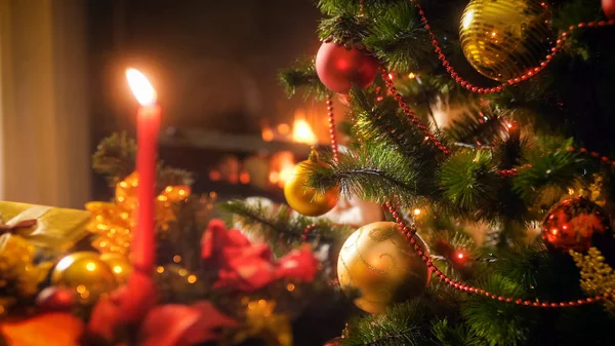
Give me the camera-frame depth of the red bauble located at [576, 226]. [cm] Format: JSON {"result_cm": 88.1}
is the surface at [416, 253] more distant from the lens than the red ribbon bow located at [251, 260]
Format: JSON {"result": true}
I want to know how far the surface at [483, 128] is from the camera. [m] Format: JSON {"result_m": 1.133}
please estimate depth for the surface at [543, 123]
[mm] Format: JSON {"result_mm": 996}
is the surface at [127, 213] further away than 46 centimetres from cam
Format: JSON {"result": true}
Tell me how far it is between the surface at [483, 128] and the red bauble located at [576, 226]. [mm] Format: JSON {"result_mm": 276}
